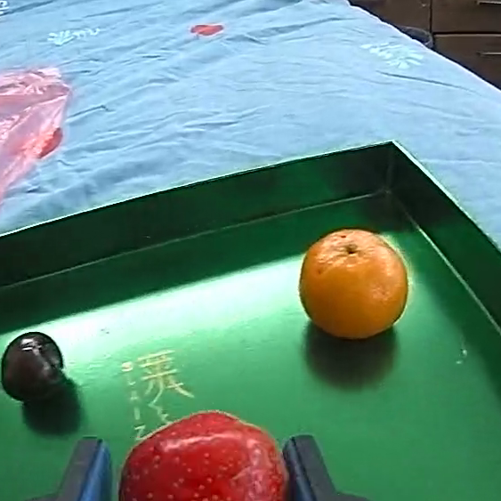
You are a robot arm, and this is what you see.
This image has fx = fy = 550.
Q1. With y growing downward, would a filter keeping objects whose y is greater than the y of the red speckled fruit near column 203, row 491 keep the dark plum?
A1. No.

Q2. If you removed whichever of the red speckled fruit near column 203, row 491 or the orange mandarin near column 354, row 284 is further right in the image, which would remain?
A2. The red speckled fruit.

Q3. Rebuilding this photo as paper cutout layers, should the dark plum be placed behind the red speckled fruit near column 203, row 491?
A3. Yes.

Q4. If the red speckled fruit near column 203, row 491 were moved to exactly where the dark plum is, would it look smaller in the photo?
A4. Yes.

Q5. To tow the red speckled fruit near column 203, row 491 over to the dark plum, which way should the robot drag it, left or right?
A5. Left.

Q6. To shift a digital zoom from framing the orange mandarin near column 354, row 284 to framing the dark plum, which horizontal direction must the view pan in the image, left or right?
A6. Left.

